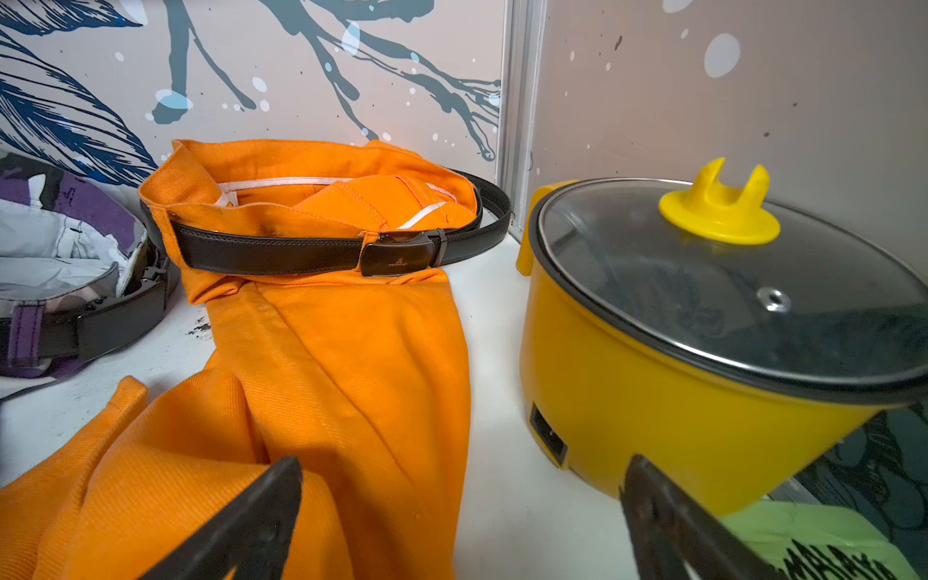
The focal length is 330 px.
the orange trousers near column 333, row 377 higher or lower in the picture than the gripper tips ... higher
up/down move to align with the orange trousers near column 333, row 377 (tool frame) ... 0.042 m down
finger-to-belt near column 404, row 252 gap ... 0.227 m
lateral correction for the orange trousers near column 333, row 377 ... 0.076 m to the left
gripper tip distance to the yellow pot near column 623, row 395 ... 0.080 m
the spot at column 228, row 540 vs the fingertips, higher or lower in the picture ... lower
